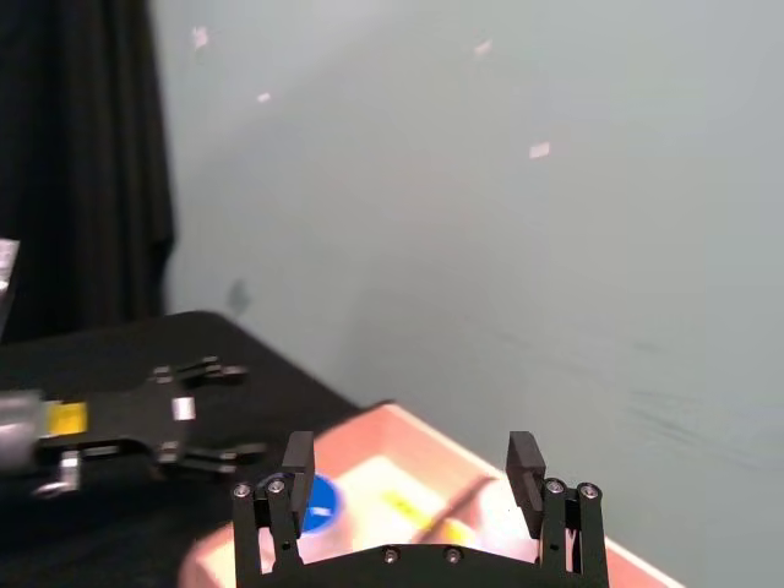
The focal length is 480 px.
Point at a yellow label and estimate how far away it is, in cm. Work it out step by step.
Pixel: (66, 417)
Opposite edges: (67, 403), (67, 434)
Size in the image = 434 - 403 = 31 px
True size ≈ 2.2 cm
Depth = focal length * true size / size in the image = 480 * 2.2 / 31 = 34.1 cm
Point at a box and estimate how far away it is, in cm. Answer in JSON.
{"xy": [412, 486], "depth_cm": 40.2}
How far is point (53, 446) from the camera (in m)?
0.317
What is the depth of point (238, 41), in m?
0.711
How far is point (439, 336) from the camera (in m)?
0.551
